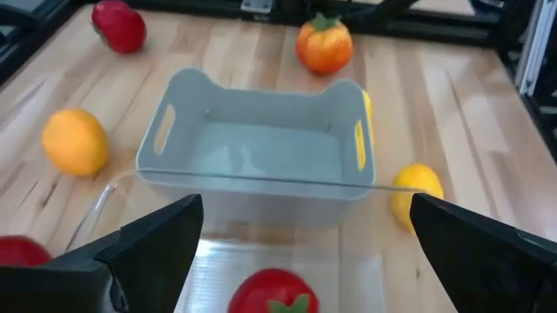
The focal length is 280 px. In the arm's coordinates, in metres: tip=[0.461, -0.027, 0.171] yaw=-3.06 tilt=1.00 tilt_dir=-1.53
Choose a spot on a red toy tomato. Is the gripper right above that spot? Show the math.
Red toy tomato: pixel (273, 291)
Spot straight below the gripper: (284, 283)
Offset right in the image ≈ -0.009 m
Offset up in the image ≈ -0.006 m
Image right, in the arm's axes = (cos(yaw), sin(yaw)) = (cos(-3.06), sin(-3.06)) = (-0.997, -0.082)
Image up, in the arm's axes = (-sin(yaw), cos(yaw)) = (0.082, -0.997)
Move = offset right × image right + offset up × image up = -0.009 × (-0.997, -0.082) + (-0.006) × (0.082, -0.997) = (0.008, 0.007) m
Goal = tip + move = (0.461, -0.027) + (0.008, 0.007) = (0.469, -0.020) m
Length of the move = √(0.008² + 0.007²) = 0.011 m
Lined up (within 0.02 m)? 0.011 < 0.02, so yes
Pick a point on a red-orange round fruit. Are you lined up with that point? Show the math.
Red-orange round fruit: pixel (324, 42)
Spot straight below the gripper: (284, 283)
Offset right in the image ≈ 0.053 m
Offset up in the image ≈ 0.300 m
Image right, in the arm's axes = (cos(yaw), sin(yaw)) = (cos(-3.06), sin(-3.06)) = (-0.997, -0.082)
Image up, in the arm's axes = (-sin(yaw), cos(yaw)) = (0.082, -0.997)
Move = offset right × image right + offset up × image up = 0.053 × (-0.997, -0.082) + 0.300 × (0.082, -0.997) = (-0.028, -0.303) m
Goal = tip + move = (0.461, -0.027) + (-0.028, -0.303) = (0.433, -0.330) m
Length of the move = √((-0.028)² + (-0.303)²) = 0.304 m
Lined up (within 0.02 m)? 0.304 ≥ 0.02, so no
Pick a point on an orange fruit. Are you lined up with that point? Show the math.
Orange fruit: pixel (74, 140)
Spot straight below the gripper: (284, 283)
Offset right in the image ≈ -0.204 m
Offset up in the image ≈ 0.127 m
Image right, in the arm's axes = (cos(yaw), sin(yaw)) = (cos(-3.06), sin(-3.06)) = (-0.997, -0.082)
Image up, in the arm's axes = (-sin(yaw), cos(yaw)) = (0.082, -0.997)
Move = offset right × image right + offset up × image up = -0.204 × (-0.997, -0.082) + 0.127 × (0.082, -0.997) = (0.214, -0.110) m
Goal = tip + move = (0.461, -0.027) + (0.214, -0.110) = (0.675, -0.137) m
Length of the move = √(0.214² + (-0.110)²) = 0.241 m
Lined up (within 0.02 m)? 0.241 ≥ 0.02, so no
